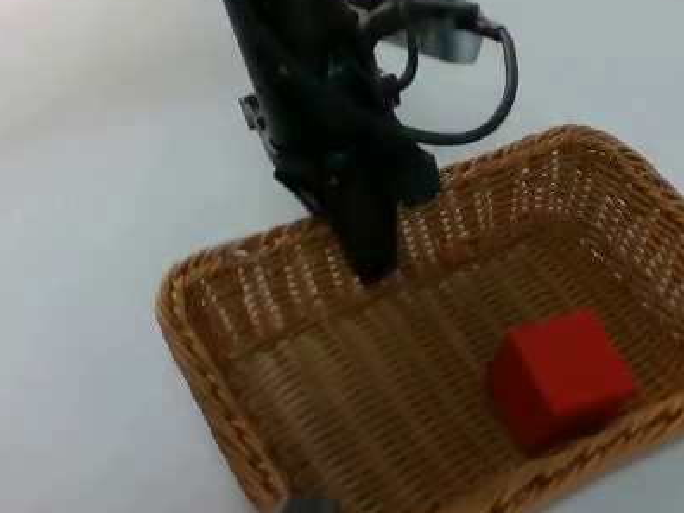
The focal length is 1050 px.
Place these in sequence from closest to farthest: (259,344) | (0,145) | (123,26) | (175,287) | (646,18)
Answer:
1. (175,287)
2. (259,344)
3. (0,145)
4. (123,26)
5. (646,18)

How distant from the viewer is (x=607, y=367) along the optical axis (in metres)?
0.507

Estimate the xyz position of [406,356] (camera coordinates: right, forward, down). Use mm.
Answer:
(35, 567, 54)

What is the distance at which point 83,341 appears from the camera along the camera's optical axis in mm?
563

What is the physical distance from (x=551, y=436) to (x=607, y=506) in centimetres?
5.5

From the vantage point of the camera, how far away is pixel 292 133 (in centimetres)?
49.8

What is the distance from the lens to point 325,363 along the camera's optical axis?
55.9cm

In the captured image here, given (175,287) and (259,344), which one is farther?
(259,344)

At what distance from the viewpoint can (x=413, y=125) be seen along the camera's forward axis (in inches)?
27.70

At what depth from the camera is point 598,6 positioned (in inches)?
32.13

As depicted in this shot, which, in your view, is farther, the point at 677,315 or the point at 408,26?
the point at 677,315

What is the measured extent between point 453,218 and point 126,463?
22.4 cm

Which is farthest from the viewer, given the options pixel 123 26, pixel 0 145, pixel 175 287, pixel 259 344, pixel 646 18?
pixel 646 18

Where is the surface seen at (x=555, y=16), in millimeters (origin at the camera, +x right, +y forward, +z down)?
(161, 801, -182)

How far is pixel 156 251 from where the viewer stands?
0.608 metres

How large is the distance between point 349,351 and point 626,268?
17.5cm

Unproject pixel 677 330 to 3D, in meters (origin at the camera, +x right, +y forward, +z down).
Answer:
(0.189, 0.591, 0.042)

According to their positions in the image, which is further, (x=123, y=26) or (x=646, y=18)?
(x=646, y=18)

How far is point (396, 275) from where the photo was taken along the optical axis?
593 mm

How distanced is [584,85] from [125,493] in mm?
438

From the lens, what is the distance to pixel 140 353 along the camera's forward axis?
0.561 m

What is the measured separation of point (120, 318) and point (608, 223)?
11.30 inches

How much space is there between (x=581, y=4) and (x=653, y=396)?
0.369 metres
